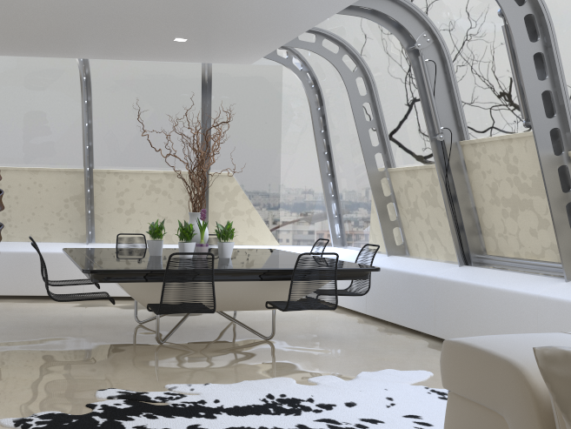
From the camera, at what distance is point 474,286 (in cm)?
677

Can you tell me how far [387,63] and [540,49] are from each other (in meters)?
2.57

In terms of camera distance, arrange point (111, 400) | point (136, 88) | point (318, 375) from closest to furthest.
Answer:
point (111, 400)
point (318, 375)
point (136, 88)

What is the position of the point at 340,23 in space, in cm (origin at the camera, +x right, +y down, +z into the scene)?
(58, -202, 816)

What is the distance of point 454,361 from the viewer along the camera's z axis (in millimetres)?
2397

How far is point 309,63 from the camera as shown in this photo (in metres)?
9.82

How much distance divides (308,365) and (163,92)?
513 centimetres

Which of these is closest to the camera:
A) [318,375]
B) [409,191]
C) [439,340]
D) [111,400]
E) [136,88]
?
[111,400]

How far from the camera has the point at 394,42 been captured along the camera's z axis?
312 inches

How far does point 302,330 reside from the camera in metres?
7.95

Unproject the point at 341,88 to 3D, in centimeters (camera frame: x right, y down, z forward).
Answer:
(70, -156, 956)

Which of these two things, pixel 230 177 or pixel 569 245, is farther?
pixel 230 177

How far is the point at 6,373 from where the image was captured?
5.63 metres

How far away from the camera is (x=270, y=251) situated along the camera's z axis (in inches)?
341

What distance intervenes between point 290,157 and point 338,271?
4243 mm

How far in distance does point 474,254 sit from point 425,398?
261 centimetres

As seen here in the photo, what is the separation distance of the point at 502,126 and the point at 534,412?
16.6 feet

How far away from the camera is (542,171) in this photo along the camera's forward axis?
593 centimetres

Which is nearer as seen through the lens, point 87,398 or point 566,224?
point 87,398

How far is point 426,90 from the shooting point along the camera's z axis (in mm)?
7207

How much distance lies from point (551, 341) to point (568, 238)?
153 inches

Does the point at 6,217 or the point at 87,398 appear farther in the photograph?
the point at 6,217

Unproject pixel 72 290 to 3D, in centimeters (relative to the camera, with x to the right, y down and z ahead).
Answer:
(-278, 99, 1005)
